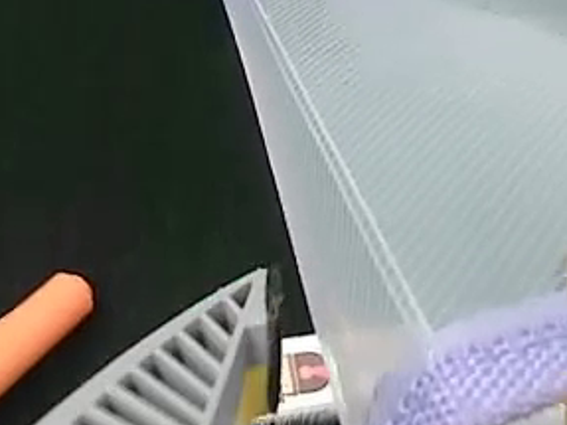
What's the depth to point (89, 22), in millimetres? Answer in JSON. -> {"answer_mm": 286}
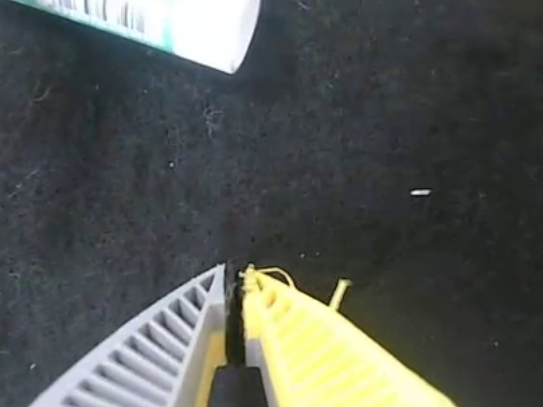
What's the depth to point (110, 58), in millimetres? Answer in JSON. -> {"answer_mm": 151}
